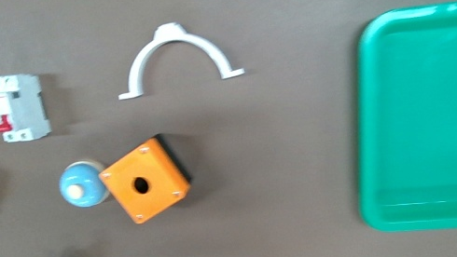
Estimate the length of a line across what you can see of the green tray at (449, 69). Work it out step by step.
Actual size ≈ 26.4 cm
Edges: (448, 3), (448, 227)
Size in pixels = 227 - 3 = 224 px
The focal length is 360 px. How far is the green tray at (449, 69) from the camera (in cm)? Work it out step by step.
Depth = focal length × actual size / size in pixels = 360 × 26.4 / 224 = 42.4 cm
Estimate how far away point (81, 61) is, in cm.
44.9
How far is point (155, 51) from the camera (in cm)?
43.7
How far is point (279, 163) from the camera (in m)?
0.475
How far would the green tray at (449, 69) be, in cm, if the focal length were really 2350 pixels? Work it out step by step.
Depth = focal length × actual size / size in pixels = 2350 × 26.4 / 224 = 277.0 cm
